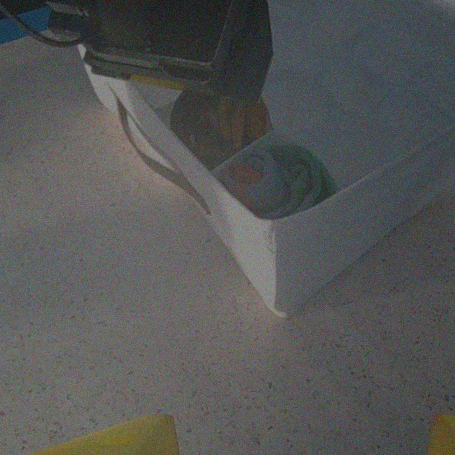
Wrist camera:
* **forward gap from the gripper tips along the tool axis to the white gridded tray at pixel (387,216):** 26.6 centimeters
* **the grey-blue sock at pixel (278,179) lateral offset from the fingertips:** Left 1.5 centimeters
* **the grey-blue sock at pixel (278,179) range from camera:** 29.7 centimeters
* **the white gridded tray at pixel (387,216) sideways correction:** Right 6.7 centimeters
